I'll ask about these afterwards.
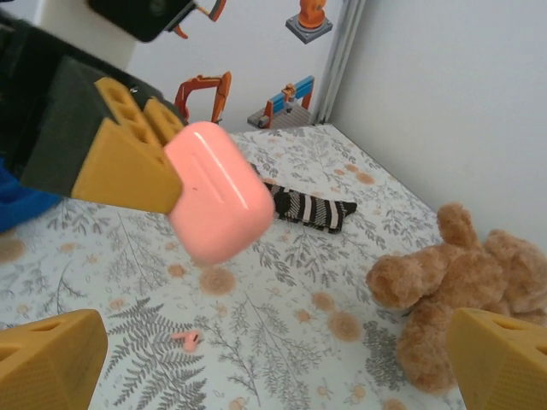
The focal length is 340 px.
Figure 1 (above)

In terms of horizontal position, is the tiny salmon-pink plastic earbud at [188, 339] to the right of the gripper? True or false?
False.
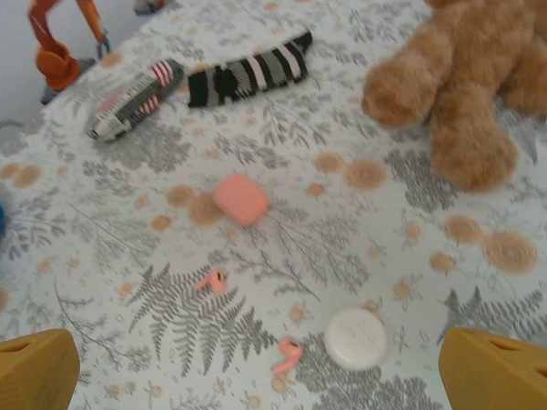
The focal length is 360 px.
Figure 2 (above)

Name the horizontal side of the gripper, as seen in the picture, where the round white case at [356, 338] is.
Right.
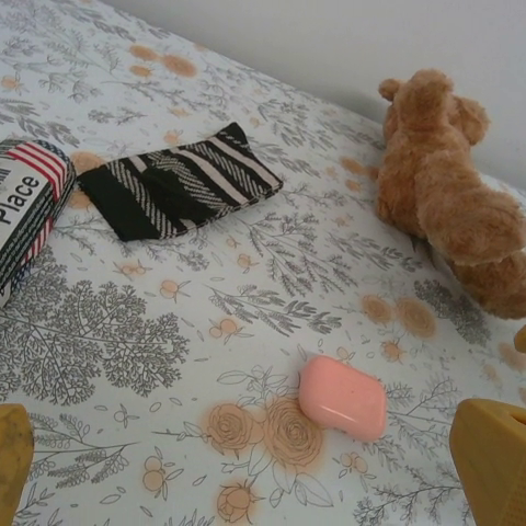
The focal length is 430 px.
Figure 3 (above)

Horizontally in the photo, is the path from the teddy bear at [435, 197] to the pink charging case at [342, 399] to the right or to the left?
Left.
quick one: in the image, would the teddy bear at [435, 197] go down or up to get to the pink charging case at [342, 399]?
Down.
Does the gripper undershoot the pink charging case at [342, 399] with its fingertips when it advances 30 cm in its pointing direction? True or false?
False.
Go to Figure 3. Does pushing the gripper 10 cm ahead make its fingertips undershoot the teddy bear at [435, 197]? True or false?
True.
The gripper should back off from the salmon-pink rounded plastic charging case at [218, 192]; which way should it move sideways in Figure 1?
Right.
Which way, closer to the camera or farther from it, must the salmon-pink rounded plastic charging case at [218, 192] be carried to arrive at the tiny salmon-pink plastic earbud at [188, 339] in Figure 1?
Farther.
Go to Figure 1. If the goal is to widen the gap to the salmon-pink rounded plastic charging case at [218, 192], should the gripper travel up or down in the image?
Down.
